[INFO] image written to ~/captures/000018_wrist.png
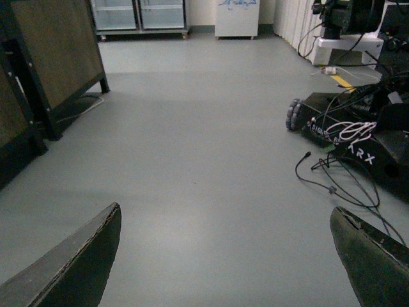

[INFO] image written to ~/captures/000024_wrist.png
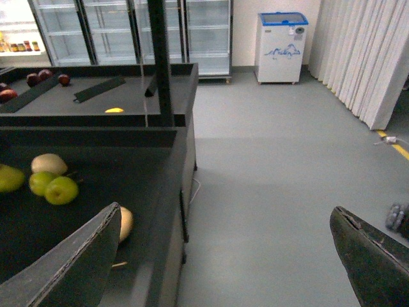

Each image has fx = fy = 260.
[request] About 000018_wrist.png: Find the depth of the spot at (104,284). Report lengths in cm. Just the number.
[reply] 8.7
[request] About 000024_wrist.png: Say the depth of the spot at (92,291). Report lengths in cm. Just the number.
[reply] 8.0
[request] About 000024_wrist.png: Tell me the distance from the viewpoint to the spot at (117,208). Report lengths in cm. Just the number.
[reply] 9.5
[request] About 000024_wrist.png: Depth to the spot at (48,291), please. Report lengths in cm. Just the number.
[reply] 6.0
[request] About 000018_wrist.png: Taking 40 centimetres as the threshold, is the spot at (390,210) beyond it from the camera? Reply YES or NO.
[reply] YES
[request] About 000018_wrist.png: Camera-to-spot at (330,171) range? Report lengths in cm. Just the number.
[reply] 96.0
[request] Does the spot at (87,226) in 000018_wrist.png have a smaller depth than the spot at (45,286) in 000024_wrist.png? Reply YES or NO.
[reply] NO
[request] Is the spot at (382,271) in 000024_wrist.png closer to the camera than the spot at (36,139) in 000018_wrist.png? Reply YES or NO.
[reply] YES
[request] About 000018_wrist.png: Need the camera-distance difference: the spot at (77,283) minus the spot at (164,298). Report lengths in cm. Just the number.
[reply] -51.1
